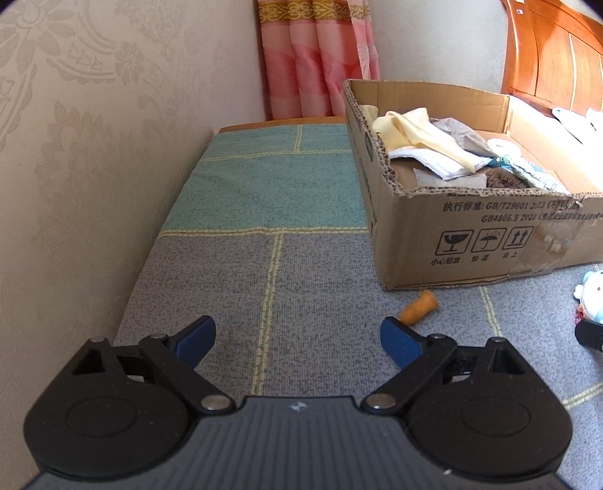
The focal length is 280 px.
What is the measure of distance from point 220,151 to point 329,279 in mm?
232

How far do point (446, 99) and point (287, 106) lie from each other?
0.494m

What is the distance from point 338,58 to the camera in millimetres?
593

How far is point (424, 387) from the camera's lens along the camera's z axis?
0.215 ft

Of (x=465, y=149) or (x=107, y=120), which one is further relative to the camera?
(x=465, y=149)

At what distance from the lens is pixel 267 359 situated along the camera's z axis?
0.151 metres

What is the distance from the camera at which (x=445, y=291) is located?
6.47 inches

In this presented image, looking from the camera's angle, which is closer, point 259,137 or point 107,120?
point 107,120

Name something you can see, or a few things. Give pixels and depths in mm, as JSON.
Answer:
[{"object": "box", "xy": [471, 241], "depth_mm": 133}, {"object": "patterned wall", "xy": [75, 170], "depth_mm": 146}, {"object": "pink curtain", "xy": [317, 57], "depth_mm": 590}]

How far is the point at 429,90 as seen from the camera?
27.9cm

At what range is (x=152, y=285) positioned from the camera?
194 mm

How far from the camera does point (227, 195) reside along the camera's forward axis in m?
0.259

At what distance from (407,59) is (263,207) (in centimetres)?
106.9

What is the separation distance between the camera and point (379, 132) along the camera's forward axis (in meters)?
0.225

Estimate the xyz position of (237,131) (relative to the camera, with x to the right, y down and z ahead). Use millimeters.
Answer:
(-85, -169, 359)

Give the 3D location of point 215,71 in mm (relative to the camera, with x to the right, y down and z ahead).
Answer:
(-131, -286, 360)

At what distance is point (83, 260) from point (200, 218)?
111 millimetres

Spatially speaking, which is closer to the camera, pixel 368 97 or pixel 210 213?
pixel 210 213
